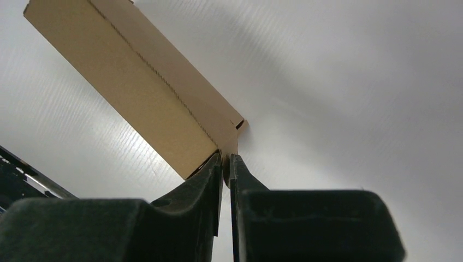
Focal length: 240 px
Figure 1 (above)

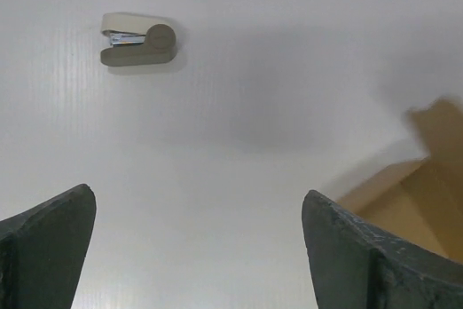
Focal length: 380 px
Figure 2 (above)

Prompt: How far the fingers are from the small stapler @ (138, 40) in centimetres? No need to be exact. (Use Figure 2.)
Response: The Euclidean distance from the gripper fingertips to the small stapler @ (138, 40) is 22 centimeters.

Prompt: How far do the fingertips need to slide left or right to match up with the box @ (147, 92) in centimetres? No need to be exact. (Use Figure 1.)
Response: Compared with the fingertips, the box @ (147, 92) sits off to the side by 6 centimeters to the left.

